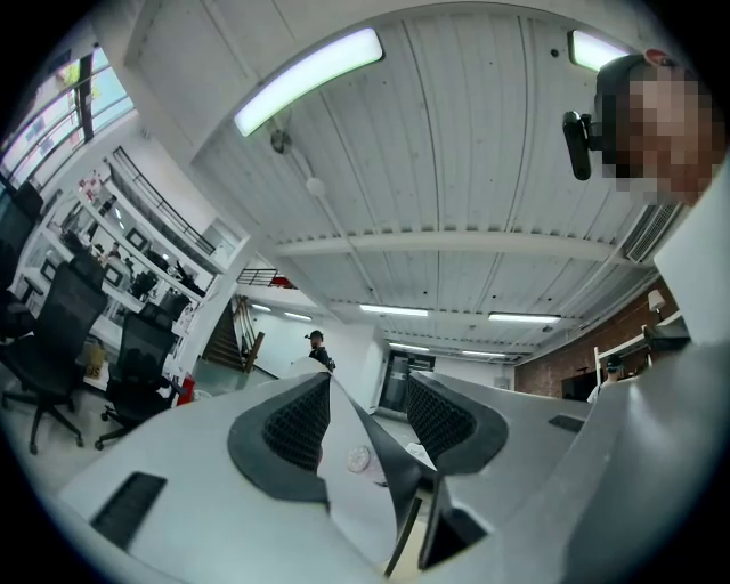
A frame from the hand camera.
1. Tell me how far it is between the surface at (468, 361) and the surface at (435, 280). Measure in meters.
The distance is about 4.55 m.
2. Tell me how far it is between the surface at (513, 282) and the surface at (269, 180). Measure in meters.
The distance is about 3.48 m.
3. Tell me how far it is between the surface at (256, 233) and the surface at (323, 136). Measure in meters.
The distance is about 1.91 m.
4. distance camera the surface at (256, 233)
Measure in meters.
Roughly 2.40 m from the viewpoint.
5. Camera distance of the surface at (513, 282), in meters?
Its depth is about 2.02 m.
6. Tell me by how much the surface at (435, 280) is farther from the camera than the surface at (269, 180). Measure in meters.
0.86 m more distance.
7. What's the z-distance of the surface at (473, 317) from the camera, in meters?
Around 3.08 m.
8. Distance of the surface at (323, 136) from the lens, in meters?
1.16 m, roughly.
